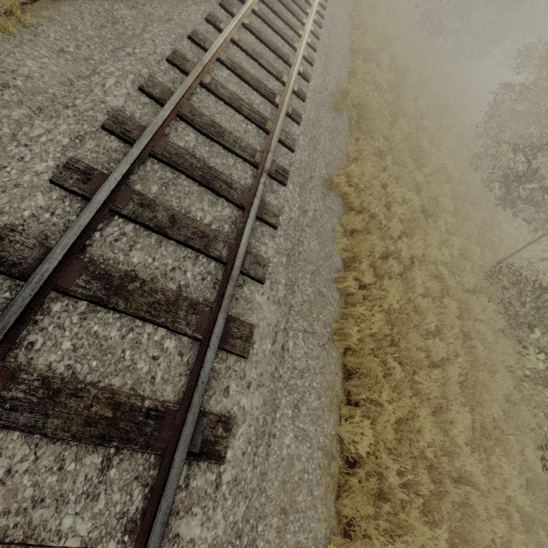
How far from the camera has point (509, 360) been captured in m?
7.75

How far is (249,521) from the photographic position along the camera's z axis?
102 inches

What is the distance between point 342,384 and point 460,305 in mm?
4853

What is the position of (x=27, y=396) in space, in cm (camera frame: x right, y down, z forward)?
(-180, 90, 200)

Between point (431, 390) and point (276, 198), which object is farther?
point (431, 390)

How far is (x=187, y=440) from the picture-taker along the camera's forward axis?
228 cm

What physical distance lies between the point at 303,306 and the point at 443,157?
11335 mm

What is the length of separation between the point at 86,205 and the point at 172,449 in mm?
2343

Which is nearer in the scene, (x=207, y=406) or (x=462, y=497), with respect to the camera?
(x=207, y=406)

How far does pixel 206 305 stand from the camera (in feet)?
9.96

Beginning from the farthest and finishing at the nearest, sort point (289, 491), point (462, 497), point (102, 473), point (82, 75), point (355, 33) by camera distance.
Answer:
point (355, 33), point (462, 497), point (82, 75), point (289, 491), point (102, 473)

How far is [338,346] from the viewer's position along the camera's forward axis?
13.9 feet

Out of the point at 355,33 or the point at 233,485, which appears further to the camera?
the point at 355,33

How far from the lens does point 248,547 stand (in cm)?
252

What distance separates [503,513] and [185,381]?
7007 millimetres

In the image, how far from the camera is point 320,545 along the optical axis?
9.73ft

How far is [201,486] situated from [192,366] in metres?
1.02

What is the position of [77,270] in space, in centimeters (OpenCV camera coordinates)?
(-178, -3, 248)

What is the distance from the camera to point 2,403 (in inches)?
75.7

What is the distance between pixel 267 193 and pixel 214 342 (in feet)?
8.62

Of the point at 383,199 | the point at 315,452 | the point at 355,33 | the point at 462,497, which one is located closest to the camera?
the point at 315,452

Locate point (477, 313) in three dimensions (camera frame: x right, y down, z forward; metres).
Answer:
(5.51, 1.08, 7.43)

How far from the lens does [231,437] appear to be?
8.87 ft
